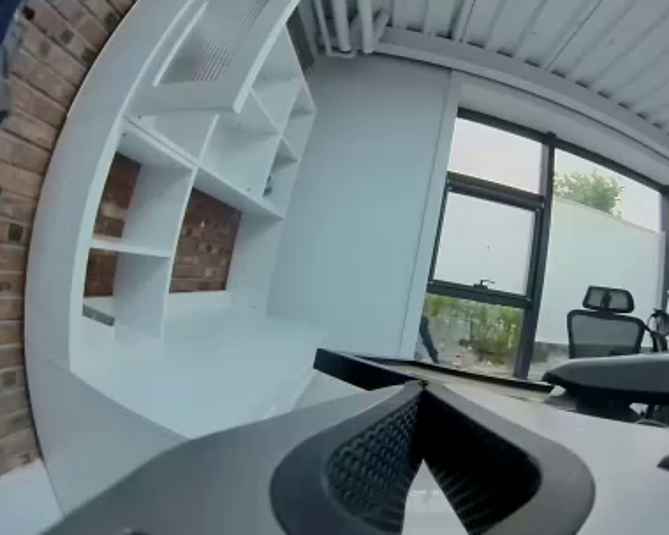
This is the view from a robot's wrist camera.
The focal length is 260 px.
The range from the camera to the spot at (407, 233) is 5.6 ft.
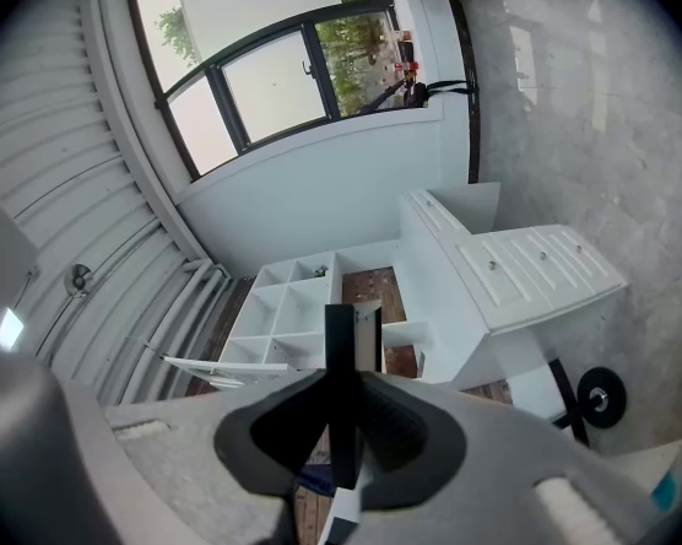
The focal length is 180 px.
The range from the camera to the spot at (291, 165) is 4.5 ft.
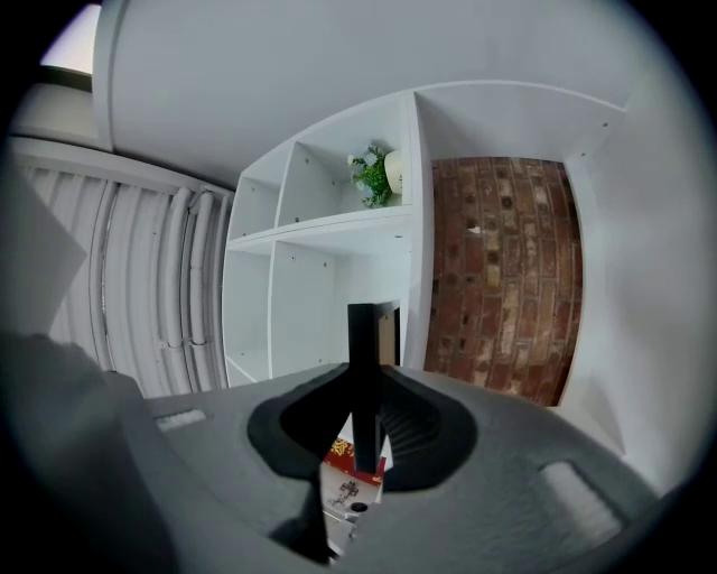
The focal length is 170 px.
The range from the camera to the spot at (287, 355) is 1.4 ft.
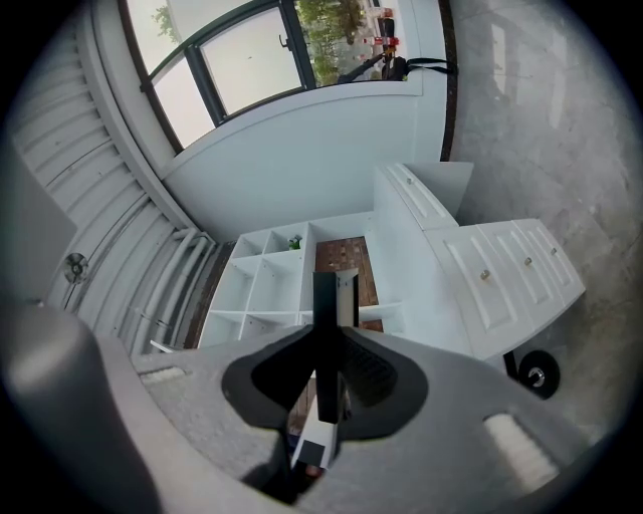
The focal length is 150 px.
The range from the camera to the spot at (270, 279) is 3.7 ft.
